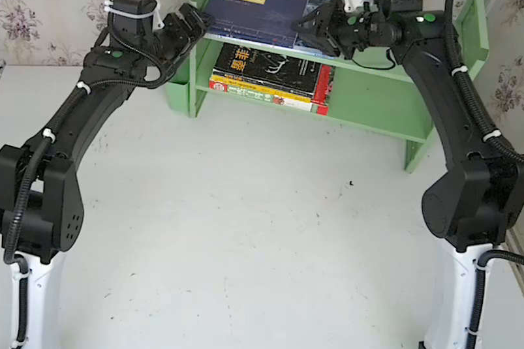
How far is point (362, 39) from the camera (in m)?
0.770
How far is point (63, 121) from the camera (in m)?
0.598
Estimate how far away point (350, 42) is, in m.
0.789
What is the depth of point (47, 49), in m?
1.236
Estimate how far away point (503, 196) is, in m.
0.591
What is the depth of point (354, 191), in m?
1.016
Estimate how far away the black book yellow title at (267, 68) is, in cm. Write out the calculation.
Opposite edges: (215, 57), (319, 78)
True span ≈ 21.7 cm
Span in the image = sqrt((319 - 215)^2 + (78 - 57)^2) = 106 px
Focal length ≈ 480 px
Depth = focal length * true span / span in the image = 480 * 21.7 / 106 = 98.3 cm
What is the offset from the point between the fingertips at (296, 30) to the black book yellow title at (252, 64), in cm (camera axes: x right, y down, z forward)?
-7.0, 5.3, 11.1
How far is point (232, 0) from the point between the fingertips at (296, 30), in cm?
14.6
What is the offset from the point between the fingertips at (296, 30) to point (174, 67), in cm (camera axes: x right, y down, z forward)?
-22.8, 6.6, 3.2
